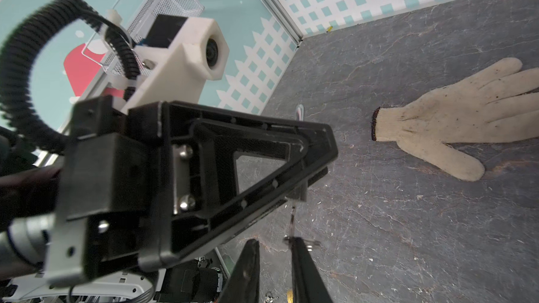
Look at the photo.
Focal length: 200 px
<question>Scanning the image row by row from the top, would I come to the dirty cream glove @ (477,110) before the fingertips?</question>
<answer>Yes.</answer>
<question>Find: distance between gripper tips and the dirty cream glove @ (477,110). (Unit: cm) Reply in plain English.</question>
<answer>Distance from the fingertips to the dirty cream glove @ (477,110): 36.0 centimeters.</answer>
